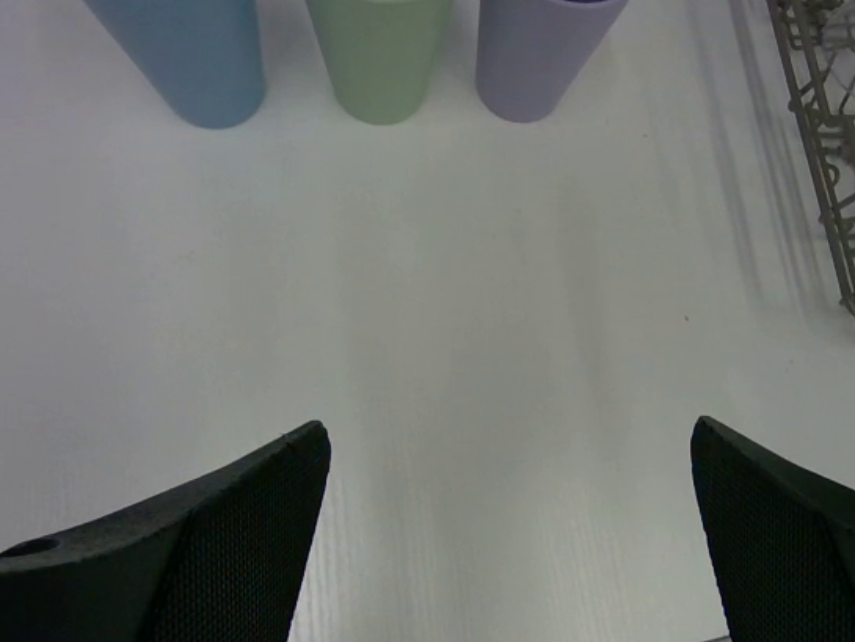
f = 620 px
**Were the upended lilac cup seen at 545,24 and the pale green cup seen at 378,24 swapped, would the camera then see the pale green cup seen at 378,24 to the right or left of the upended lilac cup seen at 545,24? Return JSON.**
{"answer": "right"}

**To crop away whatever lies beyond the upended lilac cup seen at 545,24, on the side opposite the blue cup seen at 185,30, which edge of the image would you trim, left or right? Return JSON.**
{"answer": "right"}

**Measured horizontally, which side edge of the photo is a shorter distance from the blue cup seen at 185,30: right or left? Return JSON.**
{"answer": "left"}

